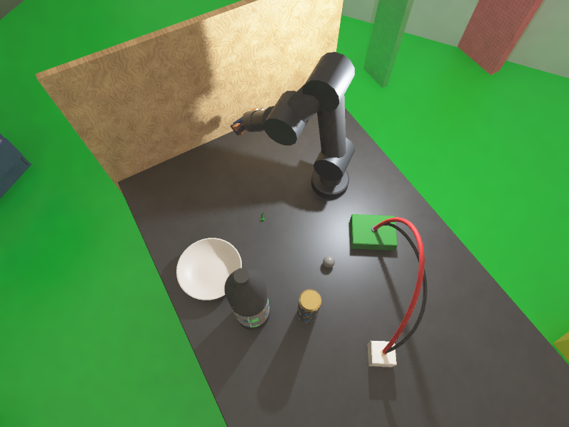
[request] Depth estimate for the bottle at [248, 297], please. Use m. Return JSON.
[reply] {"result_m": 0.77}
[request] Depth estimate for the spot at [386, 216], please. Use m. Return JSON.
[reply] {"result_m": 1.10}
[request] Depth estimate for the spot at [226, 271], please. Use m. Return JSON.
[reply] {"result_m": 1.06}
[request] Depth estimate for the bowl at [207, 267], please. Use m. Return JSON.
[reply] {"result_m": 1.06}
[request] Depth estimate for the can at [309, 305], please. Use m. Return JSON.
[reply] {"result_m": 0.88}
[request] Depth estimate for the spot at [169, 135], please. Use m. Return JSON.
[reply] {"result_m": 1.16}
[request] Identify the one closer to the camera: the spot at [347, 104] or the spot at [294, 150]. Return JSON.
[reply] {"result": "spot at [294, 150]"}
